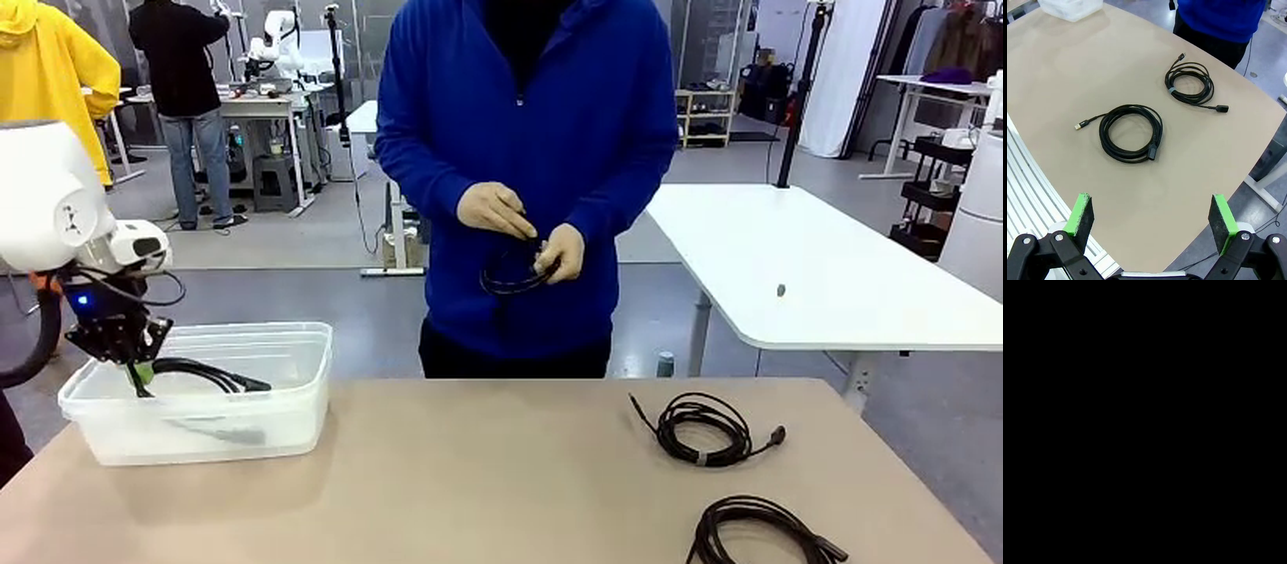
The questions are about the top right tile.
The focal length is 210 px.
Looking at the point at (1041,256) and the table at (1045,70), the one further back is the table at (1045,70).
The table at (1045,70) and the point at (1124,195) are 472 mm apart.
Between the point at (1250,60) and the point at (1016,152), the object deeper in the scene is the point at (1250,60).
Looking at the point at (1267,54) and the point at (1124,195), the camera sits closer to the point at (1124,195).
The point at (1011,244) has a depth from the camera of 473 mm.
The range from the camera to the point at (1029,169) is 594 mm.
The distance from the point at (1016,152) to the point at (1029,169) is 94 mm.
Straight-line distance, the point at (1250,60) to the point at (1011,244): 2404 mm.
